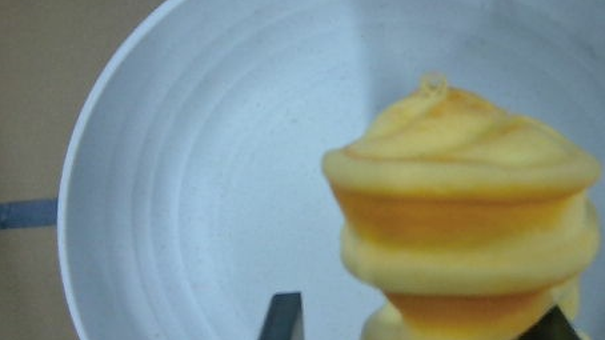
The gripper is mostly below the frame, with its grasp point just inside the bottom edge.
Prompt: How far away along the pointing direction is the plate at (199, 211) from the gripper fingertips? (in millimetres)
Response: Roughly 47mm.

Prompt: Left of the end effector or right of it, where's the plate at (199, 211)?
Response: Left.

